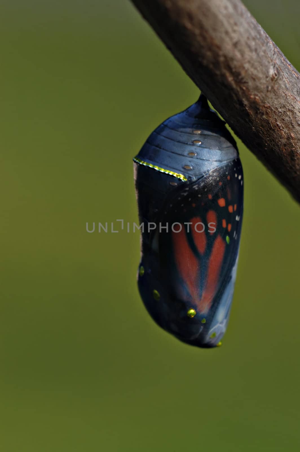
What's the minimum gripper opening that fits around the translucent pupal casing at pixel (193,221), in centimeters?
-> 1.1 cm
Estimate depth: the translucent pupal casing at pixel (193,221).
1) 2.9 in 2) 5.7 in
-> 1)
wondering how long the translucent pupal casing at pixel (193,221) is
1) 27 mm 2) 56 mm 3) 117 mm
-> 1)
